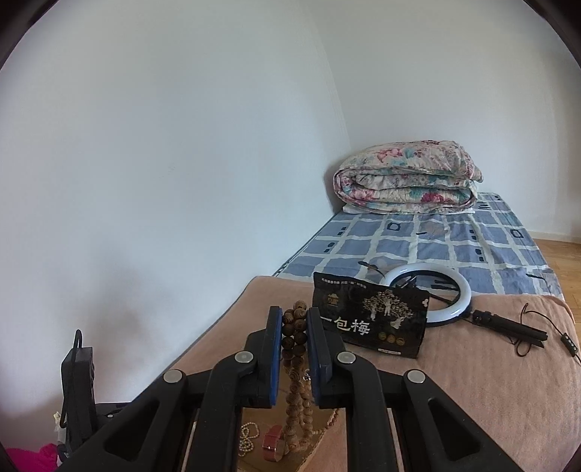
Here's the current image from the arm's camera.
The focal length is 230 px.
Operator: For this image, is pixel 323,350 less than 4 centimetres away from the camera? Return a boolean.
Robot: false
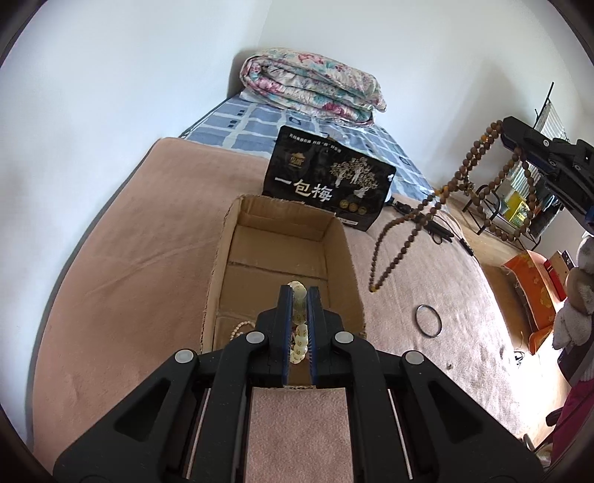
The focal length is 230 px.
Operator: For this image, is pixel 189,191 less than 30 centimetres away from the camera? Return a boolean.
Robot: false
